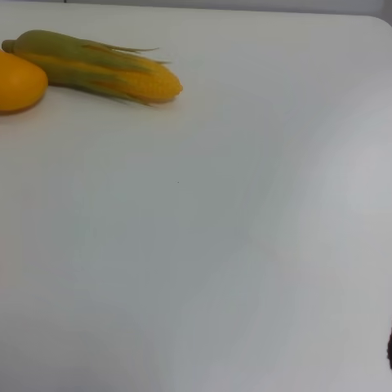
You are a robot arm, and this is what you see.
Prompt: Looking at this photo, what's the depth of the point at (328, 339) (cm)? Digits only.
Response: 35.2

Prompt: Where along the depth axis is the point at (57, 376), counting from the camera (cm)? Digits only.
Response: 33.3

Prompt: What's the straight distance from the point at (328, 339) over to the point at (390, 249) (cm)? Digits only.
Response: 9.6

